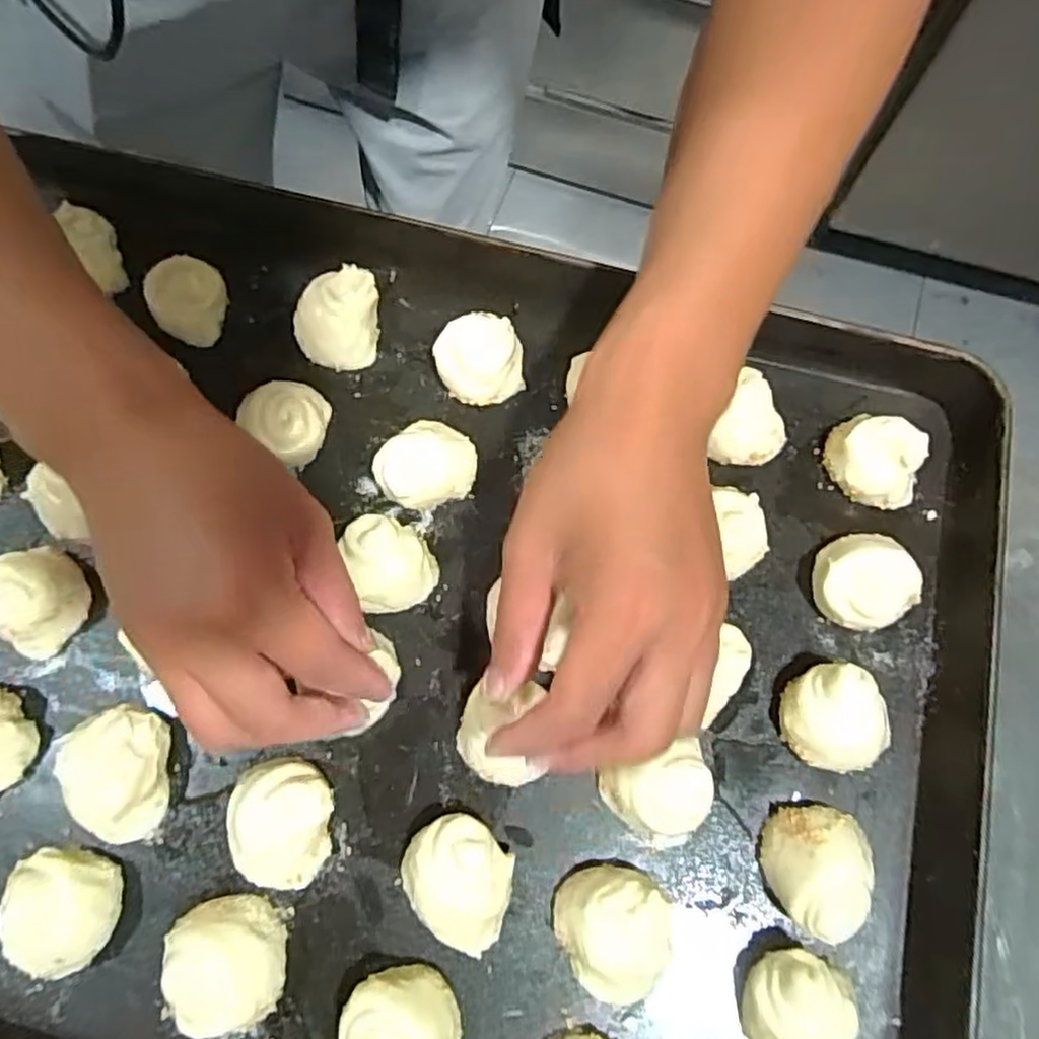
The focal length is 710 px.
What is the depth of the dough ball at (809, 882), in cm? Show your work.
Edges: (817, 803), (817, 940)
True size ≈ 5.6 cm
Size in the image = 940 − 803 = 137 px
Depth = focal length × true size / size in the image = 710 × 5.6 / 137 = 29.0 cm
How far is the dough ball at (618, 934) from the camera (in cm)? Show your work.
Edges: (611, 863), (611, 1006)
True size ≈ 5.7 cm
Size in the image = 1006 − 863 = 143 px
Depth = focal length × true size / size in the image = 710 × 5.7 / 143 = 28.3 cm
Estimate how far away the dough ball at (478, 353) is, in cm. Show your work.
Edges: (480, 311), (480, 407)
True size ≈ 4.9 cm
Size in the image = 407 − 311 = 96 px
Depth = focal length × true size / size in the image = 710 × 4.9 / 96 = 36.2 cm
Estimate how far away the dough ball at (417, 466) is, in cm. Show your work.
Edges: (371, 465), (477, 465)
True size ≈ 5.1 cm
Size in the image = 477 − 371 = 106 px
Depth = focal length × true size / size in the image = 710 × 5.1 / 106 = 34.2 cm
